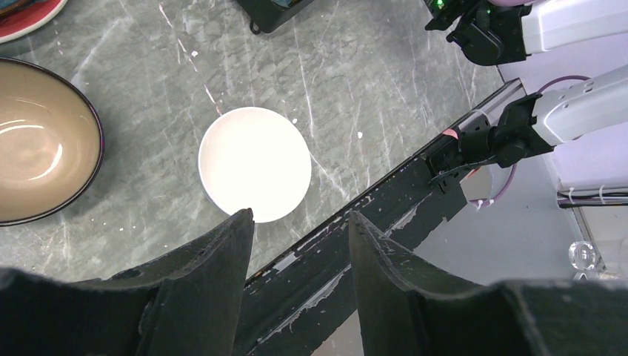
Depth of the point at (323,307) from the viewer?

Depth: 40.3 centimetres.

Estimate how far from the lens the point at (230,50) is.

39.1 centimetres.

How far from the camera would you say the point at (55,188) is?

27.5 centimetres or so.

